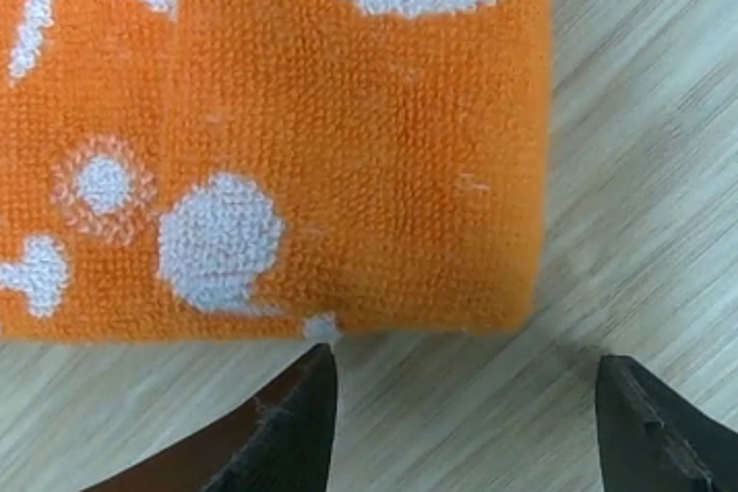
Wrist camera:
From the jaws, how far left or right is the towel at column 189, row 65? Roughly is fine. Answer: left: 4 cm
